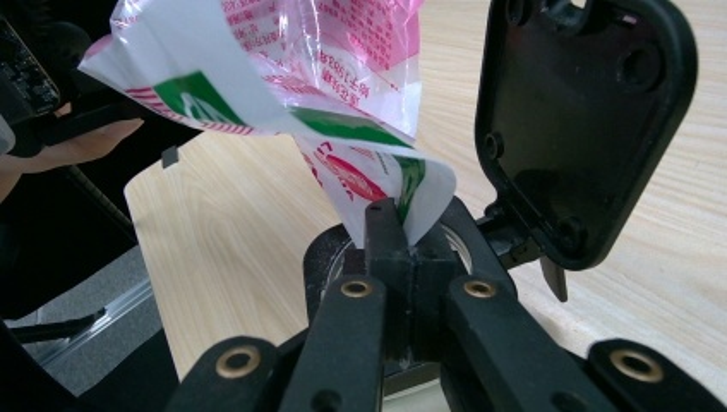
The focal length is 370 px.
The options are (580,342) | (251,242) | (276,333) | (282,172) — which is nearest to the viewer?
(580,342)

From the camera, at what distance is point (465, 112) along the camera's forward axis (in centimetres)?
33.9

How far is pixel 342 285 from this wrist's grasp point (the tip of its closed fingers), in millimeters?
43

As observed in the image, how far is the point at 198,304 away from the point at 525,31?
0.274 metres

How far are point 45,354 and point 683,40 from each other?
166.7cm

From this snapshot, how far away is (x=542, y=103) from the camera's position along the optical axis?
0.108 meters

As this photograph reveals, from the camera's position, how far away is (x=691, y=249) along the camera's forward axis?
7.56 inches

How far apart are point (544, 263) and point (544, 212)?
0.055 m

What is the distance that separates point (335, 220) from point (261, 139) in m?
0.186

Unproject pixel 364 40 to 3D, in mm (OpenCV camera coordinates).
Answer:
(1, -65, 146)

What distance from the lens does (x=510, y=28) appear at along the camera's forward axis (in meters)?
0.117

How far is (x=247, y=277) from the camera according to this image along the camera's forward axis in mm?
284

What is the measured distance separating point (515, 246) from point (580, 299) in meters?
0.092

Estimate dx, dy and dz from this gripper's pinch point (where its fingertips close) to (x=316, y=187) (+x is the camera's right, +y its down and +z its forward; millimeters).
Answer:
(-50, -22, 221)

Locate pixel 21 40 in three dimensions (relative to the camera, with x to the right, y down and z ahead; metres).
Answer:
(-0.123, -0.059, 0.134)

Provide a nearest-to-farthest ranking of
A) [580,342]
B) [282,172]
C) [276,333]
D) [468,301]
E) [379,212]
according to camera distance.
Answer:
[468,301], [379,212], [580,342], [276,333], [282,172]

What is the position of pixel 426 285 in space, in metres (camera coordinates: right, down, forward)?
(0.013, 0.017, 0.077)

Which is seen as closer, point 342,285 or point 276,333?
point 342,285

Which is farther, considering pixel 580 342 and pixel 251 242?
pixel 251 242

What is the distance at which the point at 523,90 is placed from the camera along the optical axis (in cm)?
11.7

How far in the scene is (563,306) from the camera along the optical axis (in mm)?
194

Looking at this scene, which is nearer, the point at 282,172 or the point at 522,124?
the point at 522,124

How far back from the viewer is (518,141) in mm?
127

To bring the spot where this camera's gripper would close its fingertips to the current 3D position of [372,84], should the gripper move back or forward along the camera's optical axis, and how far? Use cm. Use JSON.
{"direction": "forward", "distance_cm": 3.6}

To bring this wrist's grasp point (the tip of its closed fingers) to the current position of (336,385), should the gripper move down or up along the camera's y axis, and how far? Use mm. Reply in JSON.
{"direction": "down", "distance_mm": 18}

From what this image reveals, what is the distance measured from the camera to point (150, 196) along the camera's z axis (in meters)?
0.421

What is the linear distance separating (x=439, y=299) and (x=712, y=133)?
27.0 cm
